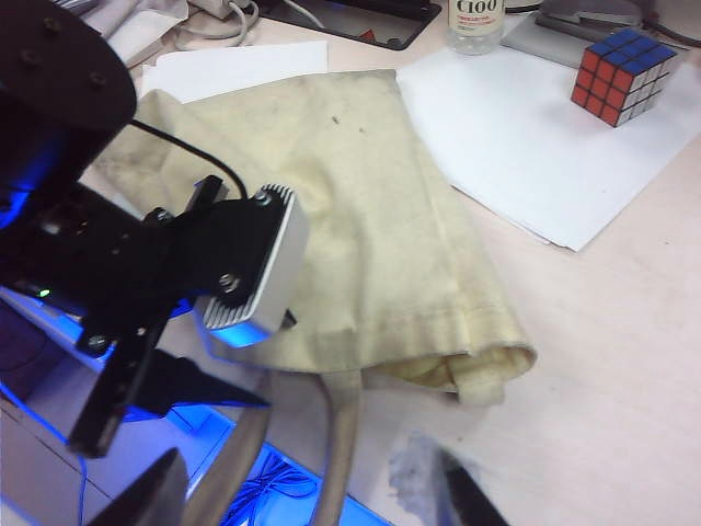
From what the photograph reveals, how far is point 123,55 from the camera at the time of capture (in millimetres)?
609

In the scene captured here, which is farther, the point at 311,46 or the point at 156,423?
the point at 156,423

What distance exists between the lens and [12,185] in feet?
0.59

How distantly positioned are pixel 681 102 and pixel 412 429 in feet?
1.41

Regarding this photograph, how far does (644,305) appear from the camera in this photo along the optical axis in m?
0.37

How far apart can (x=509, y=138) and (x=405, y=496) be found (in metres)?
0.34

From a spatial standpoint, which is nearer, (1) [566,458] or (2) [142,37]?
(1) [566,458]

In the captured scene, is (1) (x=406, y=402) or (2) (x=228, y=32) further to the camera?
(2) (x=228, y=32)

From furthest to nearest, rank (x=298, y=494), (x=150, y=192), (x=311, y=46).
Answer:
1. (x=298, y=494)
2. (x=311, y=46)
3. (x=150, y=192)

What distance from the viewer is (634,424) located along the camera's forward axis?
32.2 cm

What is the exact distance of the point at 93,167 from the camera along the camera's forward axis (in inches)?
20.39

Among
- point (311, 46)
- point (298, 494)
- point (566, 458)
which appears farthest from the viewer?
point (298, 494)

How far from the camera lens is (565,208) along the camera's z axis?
1.416ft

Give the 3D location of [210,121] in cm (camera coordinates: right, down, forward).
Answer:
(-15.8, -15.2, 54.1)

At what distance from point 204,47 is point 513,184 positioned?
43.2 centimetres

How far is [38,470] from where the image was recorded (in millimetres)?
1114

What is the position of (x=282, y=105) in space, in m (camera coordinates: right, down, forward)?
(-0.080, -0.167, 0.536)

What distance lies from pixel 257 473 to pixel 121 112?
1.02 m

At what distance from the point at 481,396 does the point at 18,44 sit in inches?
11.24

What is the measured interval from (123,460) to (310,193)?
3.223ft

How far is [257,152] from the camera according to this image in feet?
1.63

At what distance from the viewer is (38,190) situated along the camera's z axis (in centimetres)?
19.0

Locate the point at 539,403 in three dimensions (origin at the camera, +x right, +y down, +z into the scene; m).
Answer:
(0.122, 0.095, 0.335)
